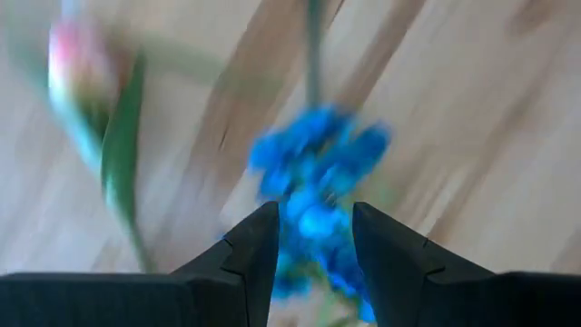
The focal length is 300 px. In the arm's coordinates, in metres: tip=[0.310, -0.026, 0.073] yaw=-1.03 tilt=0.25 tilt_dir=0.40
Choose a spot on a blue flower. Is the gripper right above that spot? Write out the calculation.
Blue flower: pixel (318, 168)
Going straight down, the gripper lands at: (306, 187)
Offset right in the picture ≈ 0.007 m
Offset up in the picture ≈ 0.011 m
Picture right, in the arm's axes = (cos(yaw), sin(yaw)) = (cos(-1.03), sin(-1.03)) = (0.515, -0.857)
Picture up, in the arm's axes = (-sin(yaw), cos(yaw)) = (0.857, 0.515)
Move = offset right × picture right + offset up × picture up = 0.007 × (0.515, -0.857) + 0.011 × (0.857, 0.515) = (0.013, 0.000) m
Target = tip + move = (0.310, -0.026) + (0.013, 0.000) = (0.323, -0.026) m
Distance to move = √(0.013² + 0.000²) = 0.013 m
Lined up (within 0.02 m)? 0.013 < 0.02, so yes
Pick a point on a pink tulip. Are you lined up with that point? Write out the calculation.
Pink tulip: pixel (77, 64)
Going straight down, the gripper lands at: (306, 187)
Offset right in the picture ≈ -0.139 m
Offset up in the picture ≈ 0.075 m
Picture right, in the arm's axes = (cos(yaw), sin(yaw)) = (cos(-1.03), sin(-1.03)) = (0.515, -0.857)
Picture up, in the arm's axes = (-sin(yaw), cos(yaw)) = (0.857, 0.515)
Move = offset right × picture right + offset up × picture up = -0.139 × (0.515, -0.857) + 0.075 × (0.857, 0.515) = (-0.007, 0.158) m
Target = tip + move = (0.310, -0.026) + (-0.007, 0.158) = (0.303, 0.132) m
Distance to move = √((-0.007)² + 0.158²) = 0.158 m
Lined up (within 0.02 m)? 0.158 ≥ 0.02, so no
